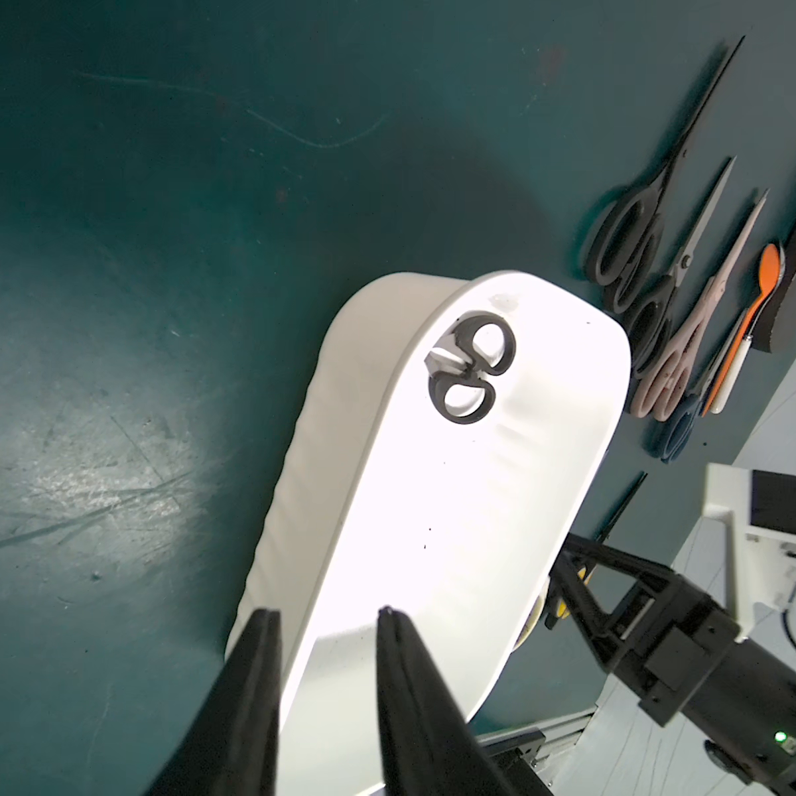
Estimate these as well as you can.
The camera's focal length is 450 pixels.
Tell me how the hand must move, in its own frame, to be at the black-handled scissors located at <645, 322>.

Right 238 mm, down 23 mm, forward 260 mm.

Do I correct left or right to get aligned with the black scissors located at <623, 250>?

Right.

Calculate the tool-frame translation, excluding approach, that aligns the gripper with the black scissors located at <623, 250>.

Right 183 mm, up 33 mm.

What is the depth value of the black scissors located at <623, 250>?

About 280 mm.

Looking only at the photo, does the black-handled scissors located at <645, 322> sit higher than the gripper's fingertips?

Yes.

